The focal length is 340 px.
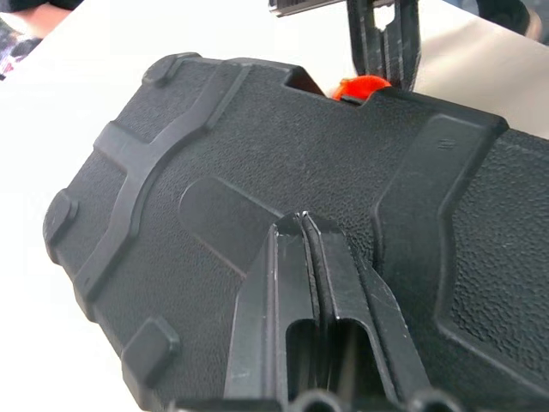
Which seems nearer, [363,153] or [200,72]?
[363,153]

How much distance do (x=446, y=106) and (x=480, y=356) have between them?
0.070m

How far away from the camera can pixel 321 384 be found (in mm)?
62

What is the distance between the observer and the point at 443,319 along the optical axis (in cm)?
8.2

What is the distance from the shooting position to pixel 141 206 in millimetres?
138

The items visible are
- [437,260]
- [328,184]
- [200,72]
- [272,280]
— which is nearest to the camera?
[272,280]

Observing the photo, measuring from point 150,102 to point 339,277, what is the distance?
0.465 ft

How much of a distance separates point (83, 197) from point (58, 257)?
3.1 centimetres

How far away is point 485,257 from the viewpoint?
8.4 centimetres

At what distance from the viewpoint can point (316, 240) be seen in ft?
0.253

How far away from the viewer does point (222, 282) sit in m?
0.109

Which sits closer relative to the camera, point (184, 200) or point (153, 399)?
point (153, 399)

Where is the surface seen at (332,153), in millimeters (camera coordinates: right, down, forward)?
(19, -18, 111)

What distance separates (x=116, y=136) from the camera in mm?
167

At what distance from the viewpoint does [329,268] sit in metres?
0.067

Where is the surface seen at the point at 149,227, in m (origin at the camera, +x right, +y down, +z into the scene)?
(-0.049, 0.008, 0.132)

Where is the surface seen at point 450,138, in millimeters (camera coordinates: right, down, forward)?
(51, -20, 97)

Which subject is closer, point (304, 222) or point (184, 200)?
point (304, 222)

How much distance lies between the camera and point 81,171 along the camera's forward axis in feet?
0.575

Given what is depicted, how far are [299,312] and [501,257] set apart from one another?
0.183ft

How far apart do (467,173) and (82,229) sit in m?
0.156

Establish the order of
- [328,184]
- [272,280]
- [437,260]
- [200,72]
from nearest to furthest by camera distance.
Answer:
[272,280], [437,260], [328,184], [200,72]
